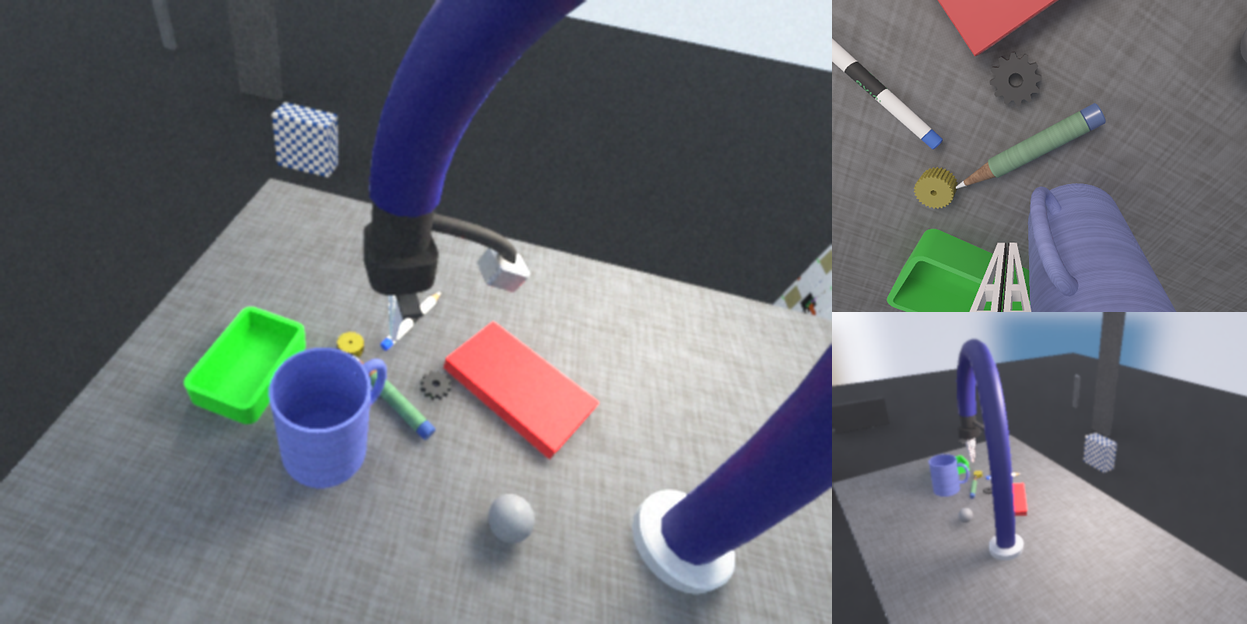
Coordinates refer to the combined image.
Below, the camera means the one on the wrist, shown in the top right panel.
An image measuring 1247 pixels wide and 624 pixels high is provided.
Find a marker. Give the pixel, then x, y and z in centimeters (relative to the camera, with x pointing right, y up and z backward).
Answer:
[1039, 144], at (-0.1, 0.9, -17.8)

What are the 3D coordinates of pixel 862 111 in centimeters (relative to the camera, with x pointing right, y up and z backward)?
(-13.7, 3.4, -17.4)

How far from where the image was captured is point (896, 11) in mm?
146

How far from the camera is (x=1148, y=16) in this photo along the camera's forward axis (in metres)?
0.159

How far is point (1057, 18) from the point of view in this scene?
15.5 centimetres

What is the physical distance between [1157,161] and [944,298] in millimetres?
259

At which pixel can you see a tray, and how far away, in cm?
(942,285), 26.3 cm

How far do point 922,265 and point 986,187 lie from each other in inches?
4.74

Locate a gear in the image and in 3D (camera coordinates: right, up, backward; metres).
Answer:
[1022,70], at (-0.012, 0.059, -0.161)

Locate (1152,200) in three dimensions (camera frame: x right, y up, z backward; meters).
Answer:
(0.104, -0.041, -0.230)

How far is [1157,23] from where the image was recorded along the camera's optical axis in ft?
0.528

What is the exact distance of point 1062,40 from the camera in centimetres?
16.2

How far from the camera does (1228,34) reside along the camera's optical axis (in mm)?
168

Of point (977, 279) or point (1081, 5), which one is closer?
point (1081, 5)

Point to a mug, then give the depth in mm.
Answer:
[1093, 264], 143 mm

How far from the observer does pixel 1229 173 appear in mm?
221

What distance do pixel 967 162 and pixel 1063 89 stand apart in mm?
99

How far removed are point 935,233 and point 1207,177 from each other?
255mm

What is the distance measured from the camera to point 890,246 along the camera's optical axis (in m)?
0.238
